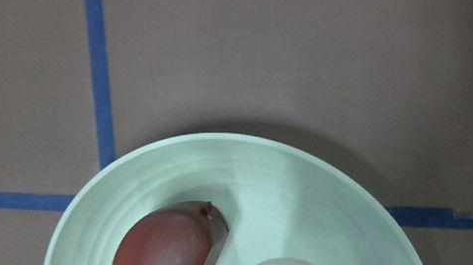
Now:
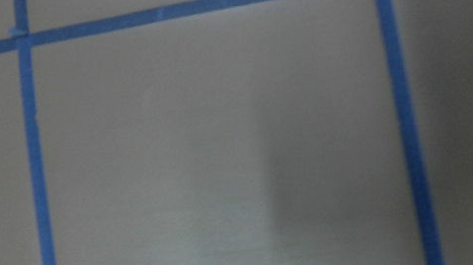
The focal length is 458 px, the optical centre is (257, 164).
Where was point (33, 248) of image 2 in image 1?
[78, 25]
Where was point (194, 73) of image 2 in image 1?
out of view
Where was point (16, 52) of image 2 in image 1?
out of view
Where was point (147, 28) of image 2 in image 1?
out of view
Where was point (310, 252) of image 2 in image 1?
[436, 62]
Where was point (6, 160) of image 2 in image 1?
out of view
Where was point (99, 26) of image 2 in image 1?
out of view
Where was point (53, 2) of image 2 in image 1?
out of view
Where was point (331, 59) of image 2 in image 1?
out of view
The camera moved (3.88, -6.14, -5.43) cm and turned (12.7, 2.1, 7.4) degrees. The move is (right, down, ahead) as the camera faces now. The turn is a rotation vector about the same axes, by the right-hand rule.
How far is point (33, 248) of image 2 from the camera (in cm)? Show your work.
Same point in image 1: (78, 25)
Lens distortion: small
With the camera's turn undone = (78, 25) rotated by (-12.7, -2.1, -7.4) degrees = (55, 153)
Disparity in y = 153 - 248 = -95 px
Pixels from centre = 153 - 164 = -11 px
Depth = (focal length * move down - pixels from centre * move ahead) / disparity = (458 * (-6.14) - (-11) * (-5.43)) / (-95) = (-2812.12 - 59.73) / (-95) = -2871.85 / (-95) = 30.2 cm
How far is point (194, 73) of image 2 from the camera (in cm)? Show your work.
Same point in image 1: out of view, so can't triangulate
Depth ≈ 29.1 cm
